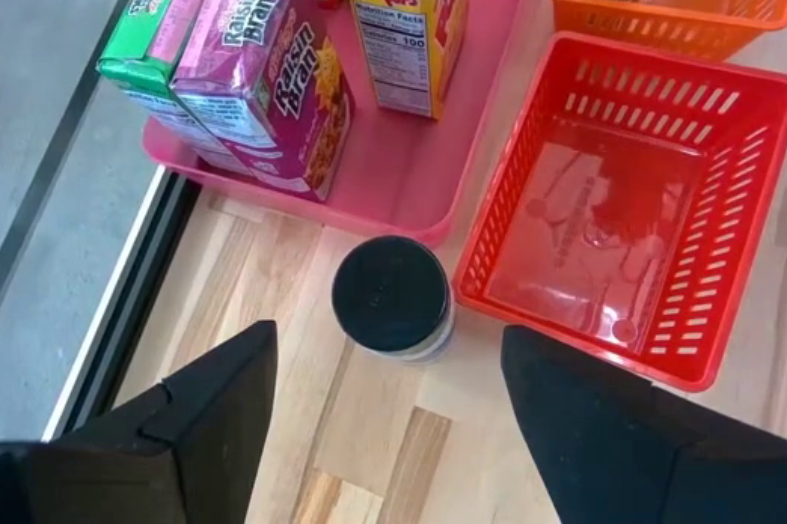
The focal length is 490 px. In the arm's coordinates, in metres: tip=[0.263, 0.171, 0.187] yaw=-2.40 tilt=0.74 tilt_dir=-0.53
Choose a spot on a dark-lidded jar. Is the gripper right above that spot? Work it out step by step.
Dark-lidded jar: at (391, 297)
Where the gripper would land: (449, 397)
Offset right in the picture ≈ -0.012 m
Offset up in the picture ≈ 0.028 m
Picture right, in the arm's axes = (cos(yaw), sin(yaw)) = (cos(-2.40), sin(-2.40)) = (-0.737, -0.675)
Picture up, in the arm's axes = (-sin(yaw), cos(yaw)) = (0.675, -0.737)
Move = offset right · picture right + offset up · picture up = -0.012 · (-0.737, -0.675) + 0.028 · (0.675, -0.737) = (0.028, -0.013) m
Target = tip + move = (0.263, 0.171) + (0.028, -0.013) = (0.291, 0.158) m
Distance to move = √(0.028² + (-0.013)²) = 0.031 m
Lined up (within 0.02 m)? 0.031 ≥ 0.02, so no
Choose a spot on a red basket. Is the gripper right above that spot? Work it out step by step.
Red basket: at (644, 240)
Where the gripper would land: (449, 397)
Offset right in the picture ≈ 0.113 m
Offset up in the picture ≈ 0.081 m
Picture right, in the arm's axes = (cos(yaw), sin(yaw)) = (cos(-2.40), sin(-2.40)) = (-0.737, -0.675)
Picture up, in the arm's axes = (-sin(yaw), cos(yaw)) = (0.675, -0.737)
Move = offset right · picture right + offset up · picture up = 0.113 · (-0.737, -0.675) + 0.081 · (0.675, -0.737) = (-0.029, -0.136) m
Target = tip + move = (0.263, 0.171) + (-0.029, -0.136) = (0.234, 0.035) m
Distance to move = √((-0.029)² + (-0.136)²) = 0.139 m
Lined up (within 0.02 m)? 0.139 ≥ 0.02, so no
